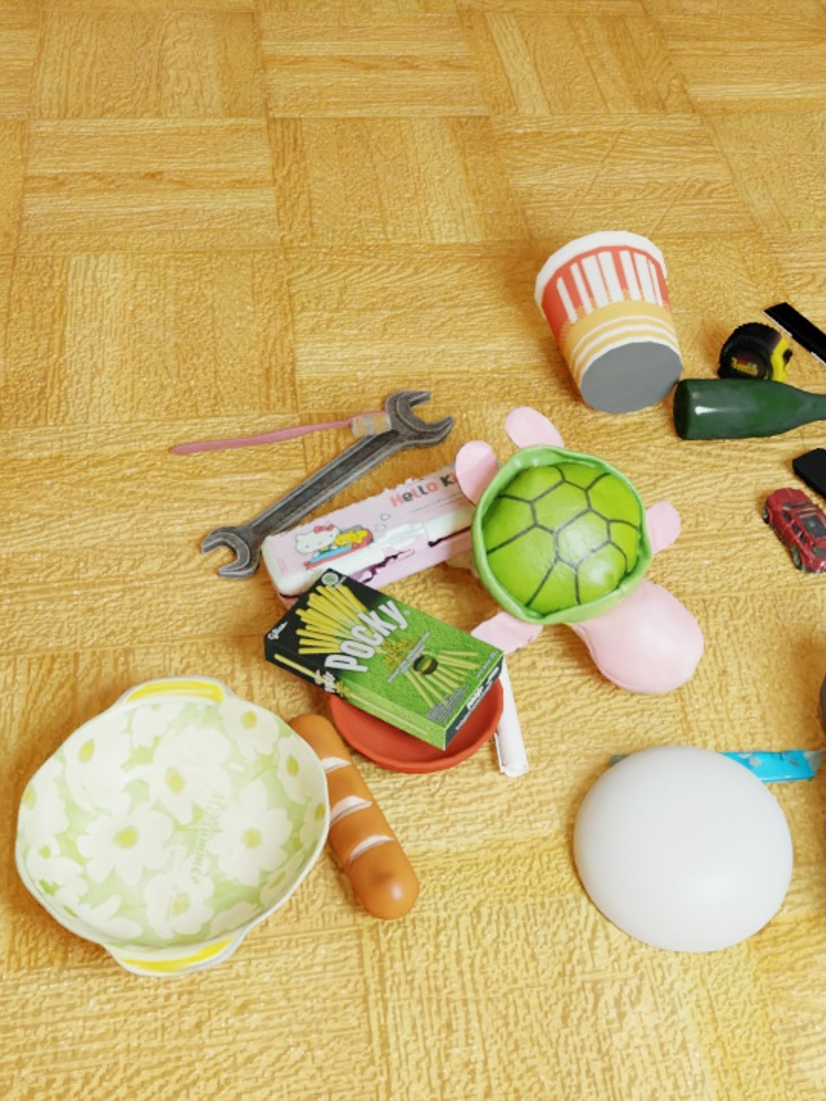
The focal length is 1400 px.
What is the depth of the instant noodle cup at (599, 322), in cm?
126.8
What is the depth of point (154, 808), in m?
0.865
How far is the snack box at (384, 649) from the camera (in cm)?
98.7
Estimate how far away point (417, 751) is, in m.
0.980
